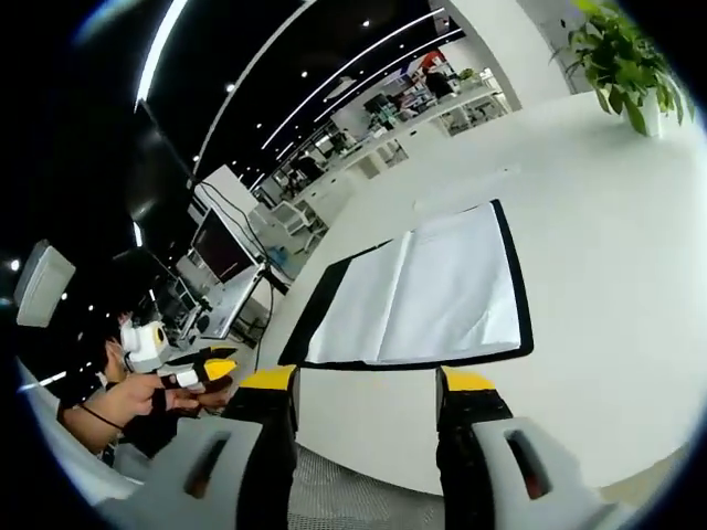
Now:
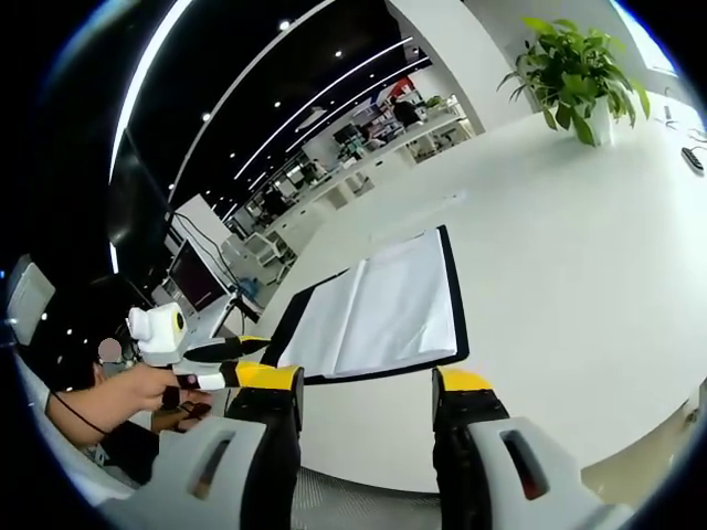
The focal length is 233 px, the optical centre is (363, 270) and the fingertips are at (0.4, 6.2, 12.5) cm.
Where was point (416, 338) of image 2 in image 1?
[478, 327]
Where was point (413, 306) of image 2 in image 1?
[472, 288]
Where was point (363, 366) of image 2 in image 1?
[414, 354]
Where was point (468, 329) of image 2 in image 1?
[532, 320]
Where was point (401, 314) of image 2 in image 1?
[458, 296]
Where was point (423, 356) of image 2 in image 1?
[486, 347]
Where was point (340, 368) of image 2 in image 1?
[386, 354]
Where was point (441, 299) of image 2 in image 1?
[504, 283]
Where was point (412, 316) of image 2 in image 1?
[472, 300]
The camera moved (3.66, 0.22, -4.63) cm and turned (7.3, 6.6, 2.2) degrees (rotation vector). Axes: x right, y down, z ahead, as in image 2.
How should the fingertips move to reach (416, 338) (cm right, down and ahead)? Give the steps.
Same point in image 1: (478, 327)
Lens distortion: too large to triangulate
Depth by eye ≈ 28.7 cm
Right of the camera ≈ 6.9 cm
Down from the camera ≈ 8.9 cm
Offset = (right, down, depth) − fingertips = (6.9, 8.9, 28.7) − (0.4, 6.2, 12.5) = (6.5, 2.7, 16.2) cm
Would the fingertips close on that exact spot? no
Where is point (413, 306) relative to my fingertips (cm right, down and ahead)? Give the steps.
Same point in image 1: (472, 288)
Lens distortion: too large to triangulate
Depth by eye ≈ 34.0 cm
Right of the camera ≈ 7.5 cm
Down from the camera ≈ 5.4 cm
Offset = (right, down, depth) − fingertips = (7.5, 5.4, 34.0) − (0.4, 6.2, 12.5) = (7.1, -0.8, 21.5) cm
Would the fingertips close on that exact spot? no
